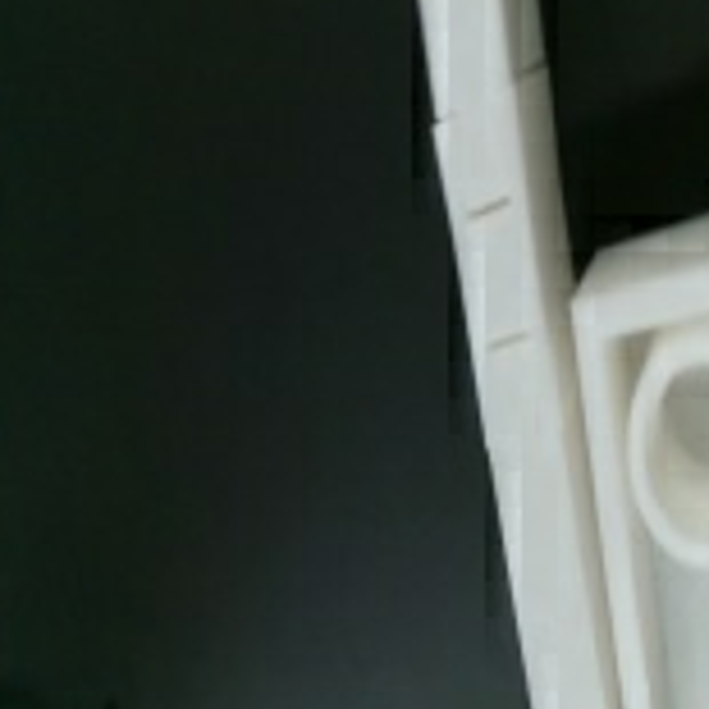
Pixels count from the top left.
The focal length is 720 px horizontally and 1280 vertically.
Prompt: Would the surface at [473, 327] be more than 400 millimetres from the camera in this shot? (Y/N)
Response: N

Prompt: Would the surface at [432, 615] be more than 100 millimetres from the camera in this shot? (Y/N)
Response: Y

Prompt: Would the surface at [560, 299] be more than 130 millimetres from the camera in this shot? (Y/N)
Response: Y

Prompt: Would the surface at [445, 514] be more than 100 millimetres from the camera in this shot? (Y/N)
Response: Y

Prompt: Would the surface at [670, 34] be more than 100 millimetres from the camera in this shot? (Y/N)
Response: Y

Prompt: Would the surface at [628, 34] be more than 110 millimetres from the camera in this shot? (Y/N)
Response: Y

